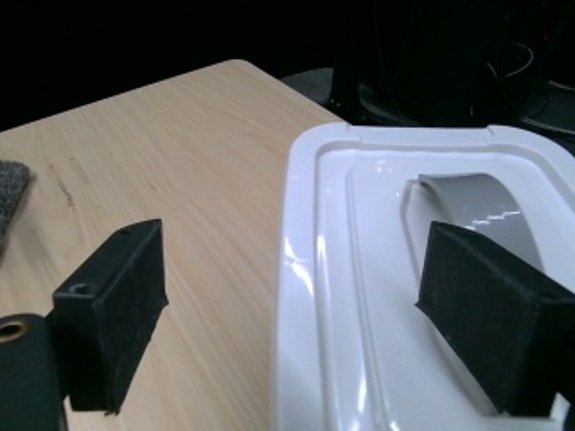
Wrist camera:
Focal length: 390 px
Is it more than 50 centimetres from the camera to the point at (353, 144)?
no
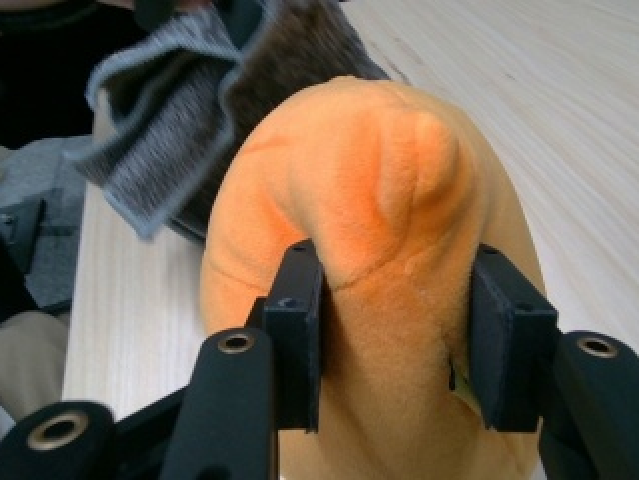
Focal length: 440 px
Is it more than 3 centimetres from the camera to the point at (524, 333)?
yes
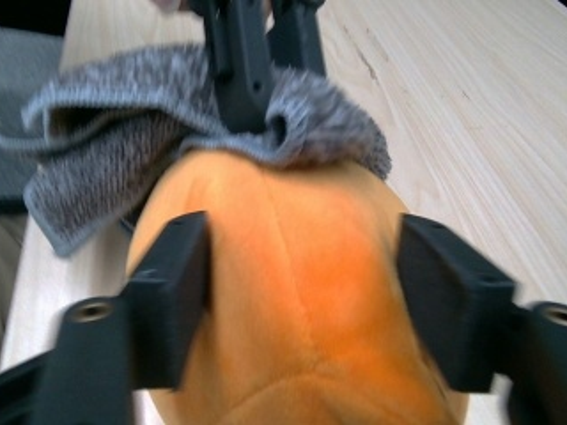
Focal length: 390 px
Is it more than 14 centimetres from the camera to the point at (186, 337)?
no
